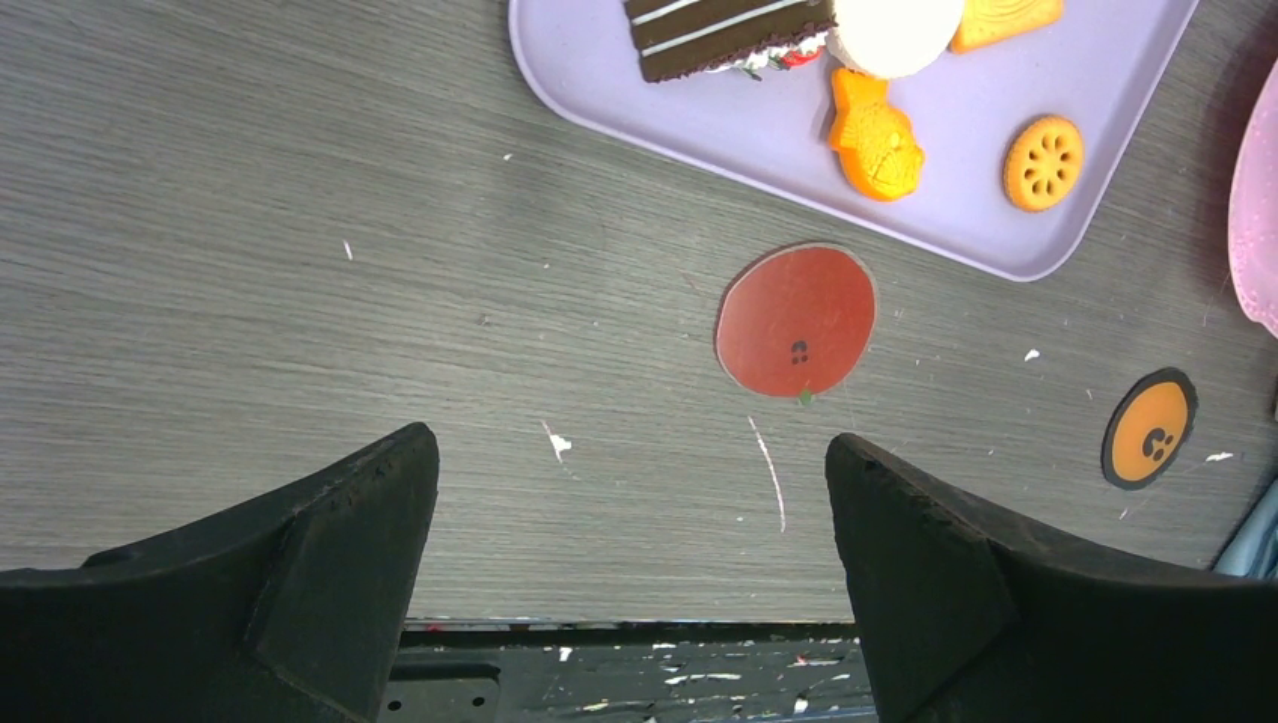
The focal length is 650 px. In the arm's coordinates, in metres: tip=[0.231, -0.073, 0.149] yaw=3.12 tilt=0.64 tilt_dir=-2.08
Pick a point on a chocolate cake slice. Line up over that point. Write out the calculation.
Chocolate cake slice: at (694, 36)
Where the gripper would land: (522, 311)
Error right in the image ~ 0.063 m
Error up in the image ~ 0.103 m
Image right, in the arm's axes = (cos(yaw), sin(yaw)) = (cos(3.12), sin(3.12)) = (-1.000, 0.022)
Image up, in the arm's axes = (-sin(yaw), cos(yaw)) = (-0.022, -1.000)
Move = error right * image right + error up * image up = 0.063 * (-1.000, 0.022) + 0.103 * (-0.022, -1.000) = (-0.065, -0.102) m
Target = tip + move = (0.231, -0.073) + (-0.065, -0.102) = (0.166, -0.175) m
Length of the move = sqrt((-0.065)**2 + (-0.102)**2) = 0.121 m
Lined up before moving (within 0.02 m)? 0.121 >= 0.02, so no
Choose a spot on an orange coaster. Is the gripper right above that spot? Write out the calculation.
Orange coaster: at (796, 315)
Where the gripper would land: (522, 311)
Error right in the image ~ 0.132 m
Error up in the image ~ -0.011 m
Image right, in the arm's axes = (cos(yaw), sin(yaw)) = (cos(3.12), sin(3.12)) = (-1.000, 0.022)
Image up, in the arm's axes = (-sin(yaw), cos(yaw)) = (-0.022, -1.000)
Move = error right * image right + error up * image up = 0.132 * (-1.000, 0.022) + (-0.011) * (-0.022, -1.000) = (-0.132, 0.014) m
Target = tip + move = (0.231, -0.073) + (-0.132, 0.014) = (0.099, -0.059) m
Length of the move = sqrt((-0.132)**2 + 0.014**2) = 0.133 m
Lined up (within 0.02 m)? 0.133 >= 0.02, so no
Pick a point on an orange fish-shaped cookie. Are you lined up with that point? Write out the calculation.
Orange fish-shaped cookie: at (871, 134)
Where the gripper would land: (522, 311)
Error right in the image ~ 0.146 m
Error up in the image ~ 0.071 m
Image right, in the arm's axes = (cos(yaw), sin(yaw)) = (cos(3.12), sin(3.12)) = (-1.000, 0.022)
Image up, in the arm's axes = (-sin(yaw), cos(yaw)) = (-0.022, -1.000)
Move = error right * image right + error up * image up = 0.146 * (-1.000, 0.022) + 0.071 * (-0.022, -1.000) = (-0.148, -0.068) m
Target = tip + move = (0.231, -0.073) + (-0.148, -0.068) = (0.083, -0.141) m
Length of the move = sqrt((-0.148)**2 + (-0.068)**2) = 0.163 m
Lined up (within 0.02 m)? 0.163 >= 0.02, so no
